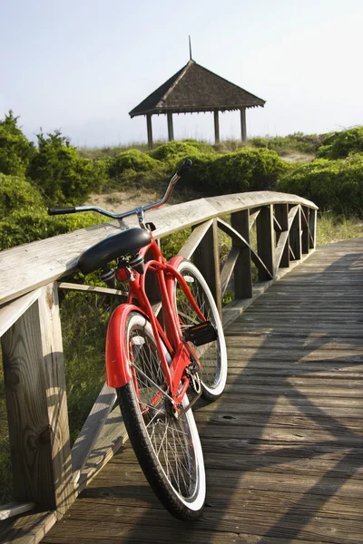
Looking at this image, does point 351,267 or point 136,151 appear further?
point 136,151

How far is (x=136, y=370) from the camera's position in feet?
7.03

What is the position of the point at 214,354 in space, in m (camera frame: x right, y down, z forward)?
(0.19, 0.47, 3.64)

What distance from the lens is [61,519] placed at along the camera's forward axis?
215 cm

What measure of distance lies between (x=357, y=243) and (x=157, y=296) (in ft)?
22.9

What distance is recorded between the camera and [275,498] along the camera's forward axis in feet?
7.28

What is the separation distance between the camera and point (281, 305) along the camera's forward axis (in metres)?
5.37

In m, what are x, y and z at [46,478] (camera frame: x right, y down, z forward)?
(-0.44, 0.68, 2.09)

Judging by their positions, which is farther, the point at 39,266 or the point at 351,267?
the point at 351,267

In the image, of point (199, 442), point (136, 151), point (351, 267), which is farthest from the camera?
point (136, 151)

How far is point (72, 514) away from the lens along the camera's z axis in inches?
86.0

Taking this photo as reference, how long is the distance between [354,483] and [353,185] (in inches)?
453

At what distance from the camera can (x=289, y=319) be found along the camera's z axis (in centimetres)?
486

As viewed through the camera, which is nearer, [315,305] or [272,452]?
[272,452]

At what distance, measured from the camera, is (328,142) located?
22.8 metres

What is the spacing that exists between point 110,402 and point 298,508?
2.72 feet

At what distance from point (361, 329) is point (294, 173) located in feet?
38.3

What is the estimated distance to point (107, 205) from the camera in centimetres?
1667

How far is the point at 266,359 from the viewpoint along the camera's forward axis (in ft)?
12.6

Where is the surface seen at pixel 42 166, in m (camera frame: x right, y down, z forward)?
(-3.12, -2.36, 14.27)

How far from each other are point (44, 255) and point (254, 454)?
3.87ft

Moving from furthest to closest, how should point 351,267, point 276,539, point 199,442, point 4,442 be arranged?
point 351,267 → point 4,442 → point 199,442 → point 276,539

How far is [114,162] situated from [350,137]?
7.28 meters
